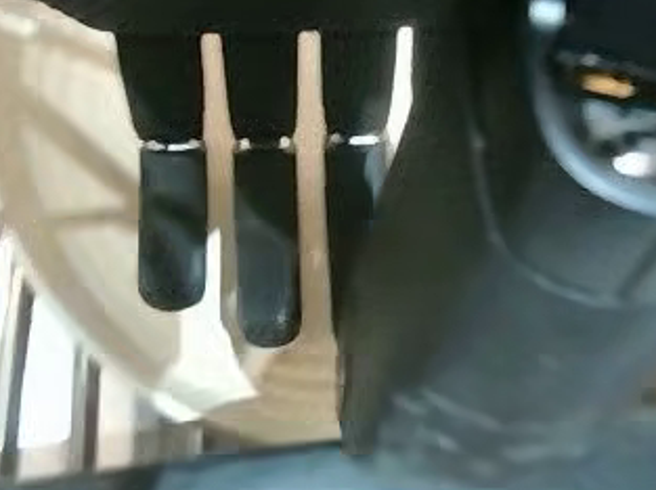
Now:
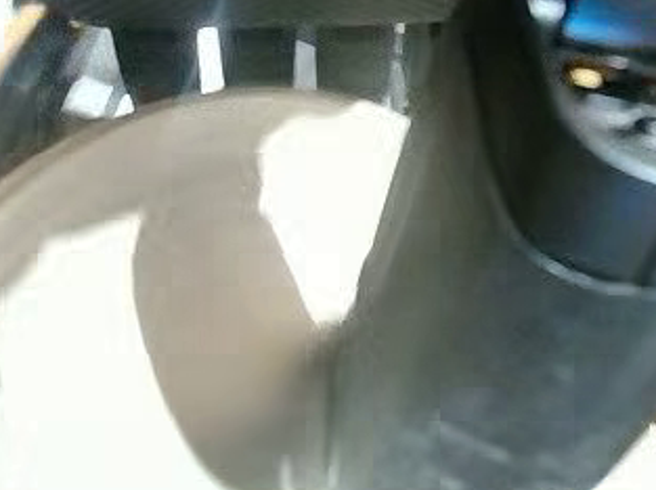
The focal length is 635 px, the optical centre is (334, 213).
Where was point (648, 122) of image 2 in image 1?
on the gripper
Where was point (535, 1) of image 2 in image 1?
on the gripper
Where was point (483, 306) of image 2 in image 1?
on the gripper
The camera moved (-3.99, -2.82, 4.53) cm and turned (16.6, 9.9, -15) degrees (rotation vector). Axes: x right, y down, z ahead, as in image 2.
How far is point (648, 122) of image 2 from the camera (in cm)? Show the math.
Same point in image 1: it moves with the camera, so can't triangulate
Estimated depth: about 5.0 cm
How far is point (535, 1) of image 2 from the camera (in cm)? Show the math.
Same point in image 1: it moves with the camera, so can't triangulate
Estimated depth: about 5.3 cm
